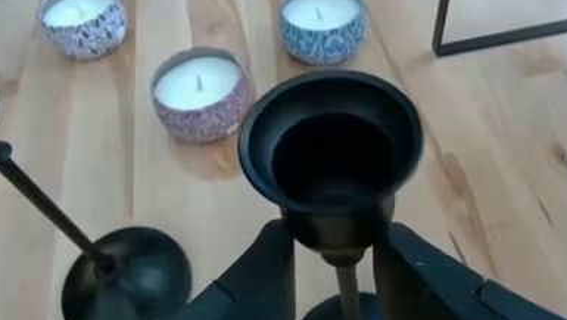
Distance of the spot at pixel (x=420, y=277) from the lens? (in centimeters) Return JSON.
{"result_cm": 7.7}

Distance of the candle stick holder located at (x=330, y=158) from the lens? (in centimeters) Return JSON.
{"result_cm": 10.1}

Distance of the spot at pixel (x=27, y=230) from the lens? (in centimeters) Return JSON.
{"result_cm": 29.2}

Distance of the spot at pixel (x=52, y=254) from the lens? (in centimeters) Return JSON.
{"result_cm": 28.1}

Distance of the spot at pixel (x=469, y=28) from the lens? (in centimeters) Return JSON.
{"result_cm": 35.9}

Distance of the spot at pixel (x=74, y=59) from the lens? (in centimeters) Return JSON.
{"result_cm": 38.5}

